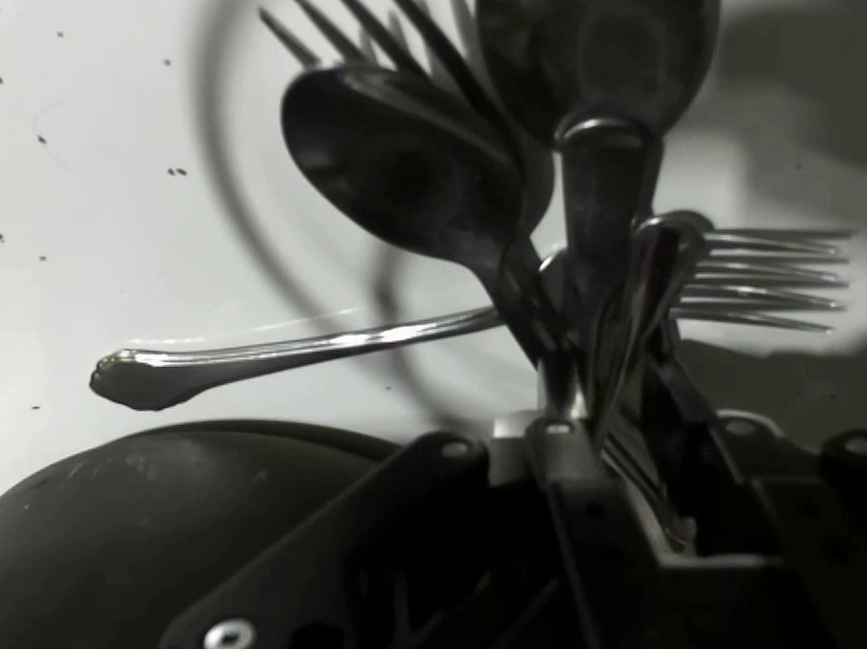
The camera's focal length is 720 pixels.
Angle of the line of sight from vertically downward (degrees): 38
